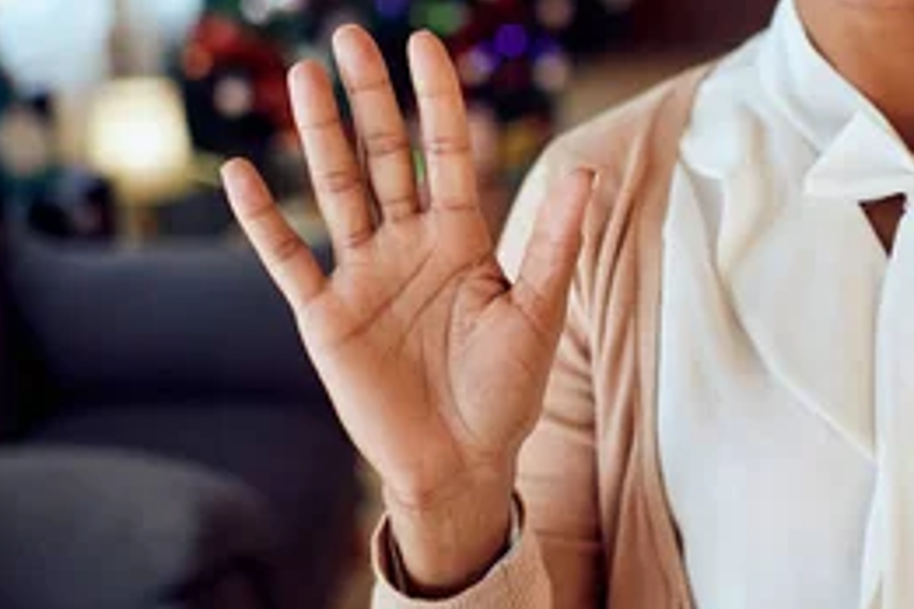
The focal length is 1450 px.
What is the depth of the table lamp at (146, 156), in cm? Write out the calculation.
Edges: (135, 74), (135, 238)
Real size ≈ 38.0 cm
Size in pixels = 238 - 74 = 164 px
Depth = focal length × real size / size in pixels = 1450 × 38.0 / 164 = 336.0 cm
